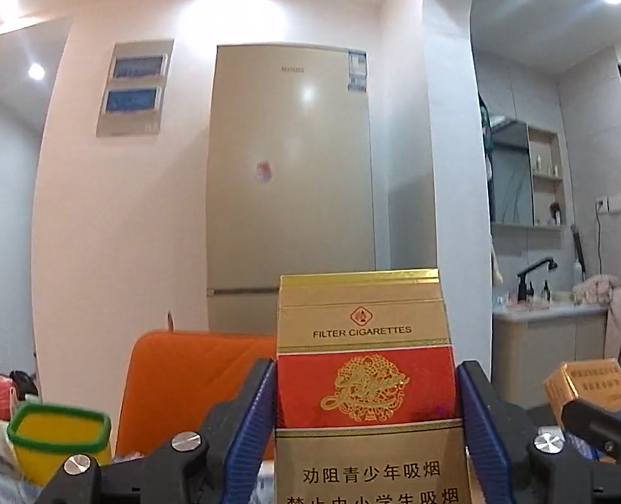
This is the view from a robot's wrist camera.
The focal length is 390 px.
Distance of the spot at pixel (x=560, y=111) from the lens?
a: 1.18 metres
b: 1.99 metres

b

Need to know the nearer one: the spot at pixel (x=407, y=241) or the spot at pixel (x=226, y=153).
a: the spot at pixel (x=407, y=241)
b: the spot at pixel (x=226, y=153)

b

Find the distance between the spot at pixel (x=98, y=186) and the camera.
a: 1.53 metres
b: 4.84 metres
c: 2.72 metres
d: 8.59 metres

a

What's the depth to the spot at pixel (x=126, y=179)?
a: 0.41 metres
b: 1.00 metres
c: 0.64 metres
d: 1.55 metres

d

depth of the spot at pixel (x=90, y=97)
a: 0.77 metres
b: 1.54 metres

b

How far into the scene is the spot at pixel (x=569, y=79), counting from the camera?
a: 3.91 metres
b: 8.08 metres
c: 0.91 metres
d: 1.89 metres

d

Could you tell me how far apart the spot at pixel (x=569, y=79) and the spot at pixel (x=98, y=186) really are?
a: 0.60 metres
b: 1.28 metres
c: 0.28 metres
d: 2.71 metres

d

